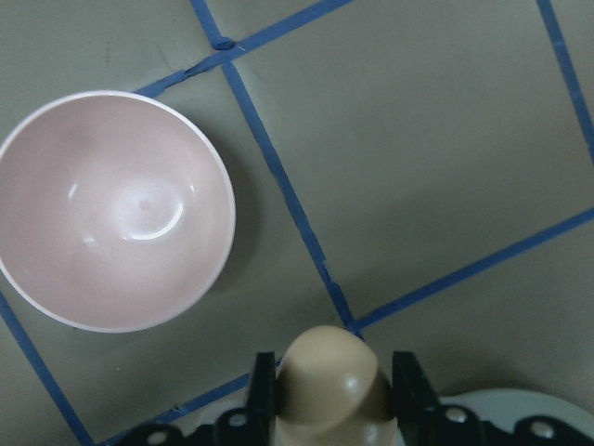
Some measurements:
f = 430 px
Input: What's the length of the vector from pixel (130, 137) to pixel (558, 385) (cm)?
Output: 39.3
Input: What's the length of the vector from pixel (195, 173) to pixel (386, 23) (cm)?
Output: 17.5
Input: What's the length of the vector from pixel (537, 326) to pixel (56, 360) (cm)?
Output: 38.5
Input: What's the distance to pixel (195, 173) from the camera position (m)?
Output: 0.298
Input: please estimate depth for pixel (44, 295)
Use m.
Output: 0.273
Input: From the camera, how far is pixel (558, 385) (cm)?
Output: 36.1
